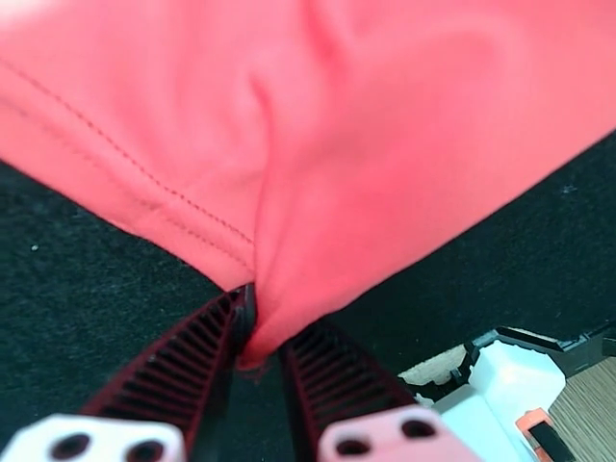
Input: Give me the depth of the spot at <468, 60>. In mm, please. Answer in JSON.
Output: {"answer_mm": 115}
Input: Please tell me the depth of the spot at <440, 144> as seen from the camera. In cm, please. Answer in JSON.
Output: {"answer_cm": 12.2}
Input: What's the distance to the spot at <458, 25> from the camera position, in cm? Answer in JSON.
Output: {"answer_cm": 11.0}
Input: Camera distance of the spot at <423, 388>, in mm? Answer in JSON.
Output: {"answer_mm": 218}
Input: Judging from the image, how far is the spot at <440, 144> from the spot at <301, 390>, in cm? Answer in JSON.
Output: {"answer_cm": 7.5}
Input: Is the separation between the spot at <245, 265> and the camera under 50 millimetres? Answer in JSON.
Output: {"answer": false}
